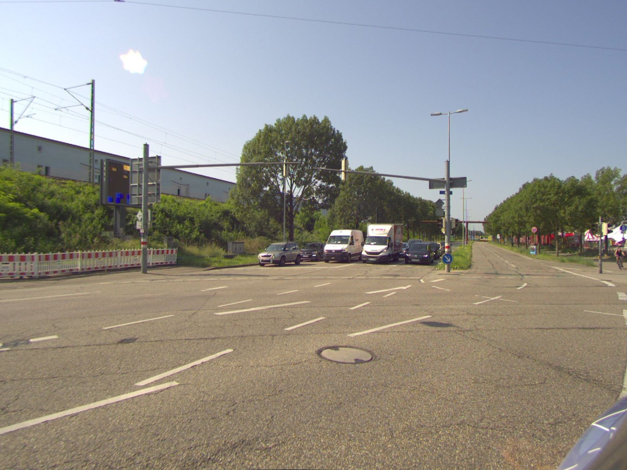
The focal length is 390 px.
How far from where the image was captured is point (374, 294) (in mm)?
11989

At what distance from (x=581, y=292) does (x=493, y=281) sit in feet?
12.5

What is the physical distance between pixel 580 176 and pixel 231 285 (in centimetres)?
4080

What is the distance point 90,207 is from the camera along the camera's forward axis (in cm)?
2572

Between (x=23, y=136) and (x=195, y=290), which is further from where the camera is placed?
(x=23, y=136)

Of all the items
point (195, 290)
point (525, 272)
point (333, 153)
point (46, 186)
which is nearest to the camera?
point (195, 290)

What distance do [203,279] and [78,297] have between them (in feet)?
19.0

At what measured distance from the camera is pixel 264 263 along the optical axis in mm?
26804

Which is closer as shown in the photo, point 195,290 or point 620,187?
point 195,290

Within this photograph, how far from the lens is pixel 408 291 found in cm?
1309

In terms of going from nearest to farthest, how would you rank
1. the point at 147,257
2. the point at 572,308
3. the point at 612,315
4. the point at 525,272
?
the point at 612,315 → the point at 572,308 → the point at 147,257 → the point at 525,272

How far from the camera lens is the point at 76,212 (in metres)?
23.7

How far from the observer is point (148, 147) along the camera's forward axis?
19.4 metres

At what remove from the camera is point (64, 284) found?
1483 centimetres

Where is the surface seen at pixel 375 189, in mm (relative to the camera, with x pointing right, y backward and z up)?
(9294, -59119, 6541)

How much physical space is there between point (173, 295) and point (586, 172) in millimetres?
50013

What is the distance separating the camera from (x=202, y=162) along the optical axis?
65.2 ft

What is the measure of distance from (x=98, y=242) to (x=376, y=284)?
53.5 ft

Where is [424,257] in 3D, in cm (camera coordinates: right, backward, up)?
(822, -2940, -164)

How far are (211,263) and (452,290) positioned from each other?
49.0ft

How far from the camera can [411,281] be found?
16694 millimetres

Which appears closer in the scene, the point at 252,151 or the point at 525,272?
the point at 525,272

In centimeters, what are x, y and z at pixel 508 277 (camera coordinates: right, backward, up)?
(956, -1968, -198)
